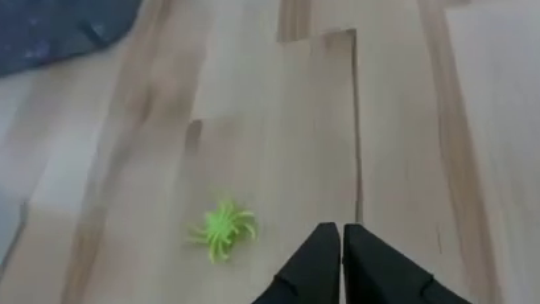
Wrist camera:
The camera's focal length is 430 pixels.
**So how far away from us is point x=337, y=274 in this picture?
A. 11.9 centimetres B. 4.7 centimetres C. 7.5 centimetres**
C

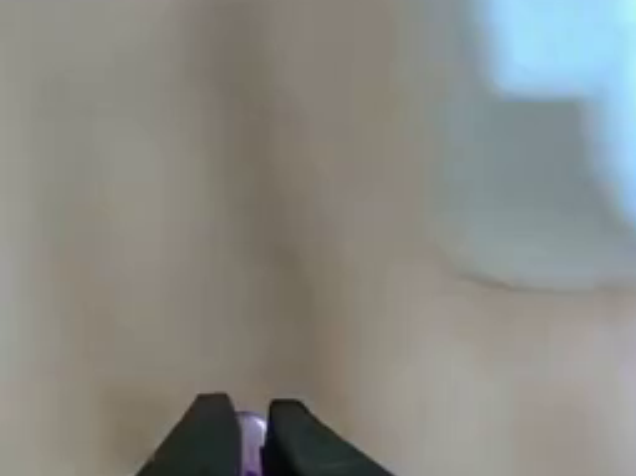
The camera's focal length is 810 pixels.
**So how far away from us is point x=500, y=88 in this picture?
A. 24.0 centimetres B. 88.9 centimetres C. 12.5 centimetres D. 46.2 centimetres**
A

